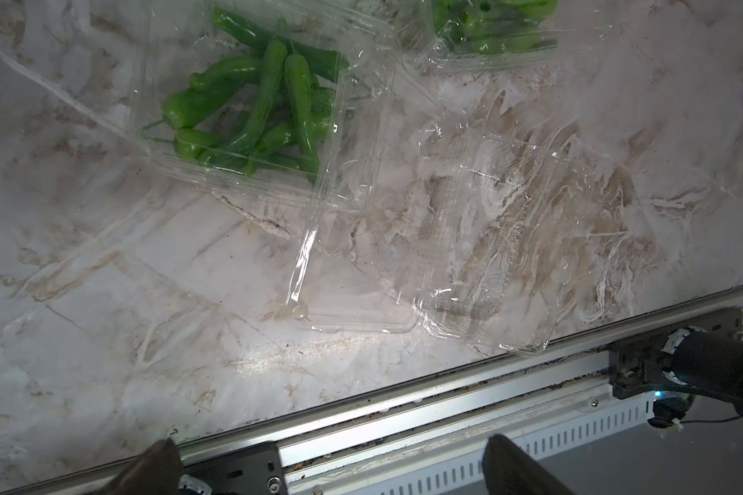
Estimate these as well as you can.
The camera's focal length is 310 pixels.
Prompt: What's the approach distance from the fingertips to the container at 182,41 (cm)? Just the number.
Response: 25.1

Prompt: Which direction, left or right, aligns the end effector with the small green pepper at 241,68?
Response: left

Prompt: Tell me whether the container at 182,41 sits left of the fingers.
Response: yes

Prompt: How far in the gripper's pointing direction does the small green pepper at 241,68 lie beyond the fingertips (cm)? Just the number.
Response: 21.9

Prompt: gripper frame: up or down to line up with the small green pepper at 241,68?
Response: up

